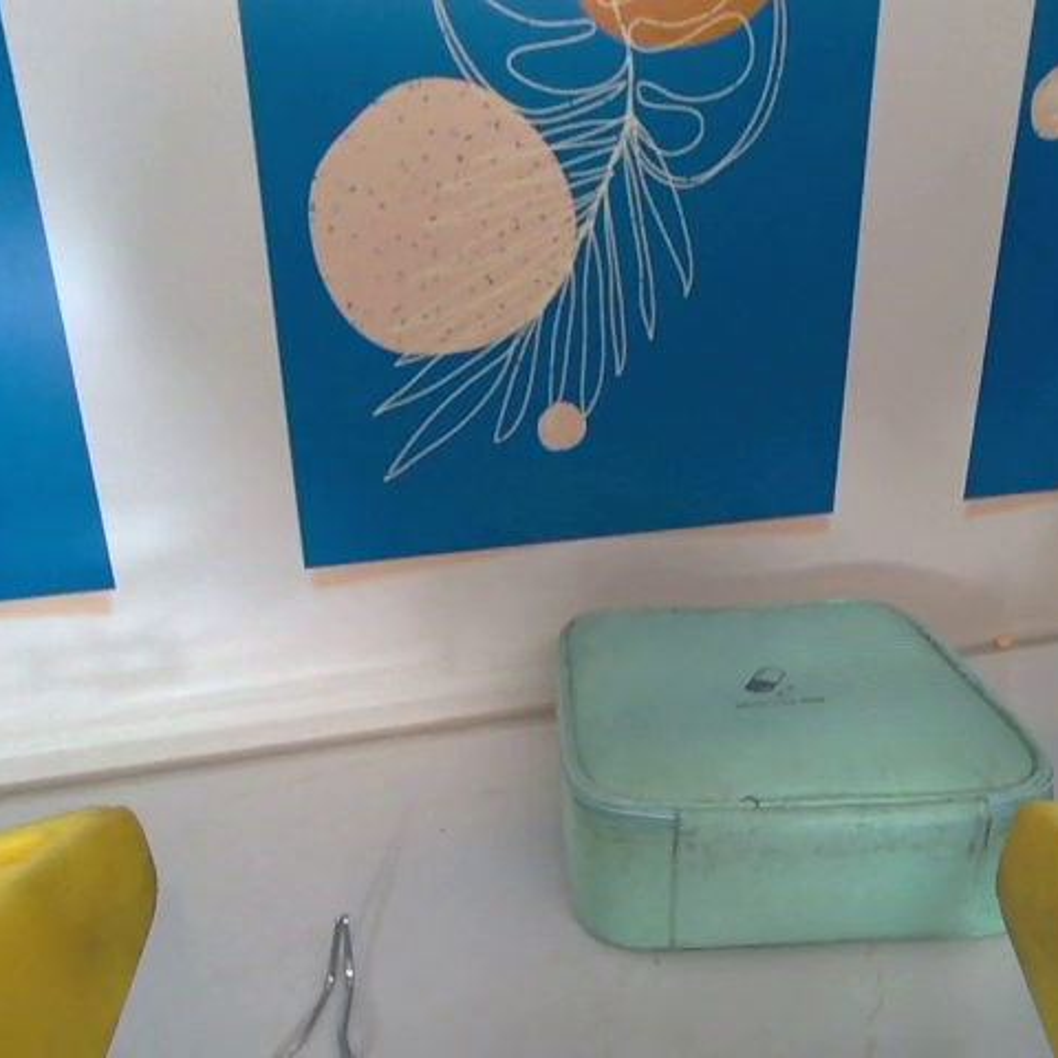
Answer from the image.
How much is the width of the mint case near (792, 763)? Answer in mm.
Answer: Approximately 248 mm.
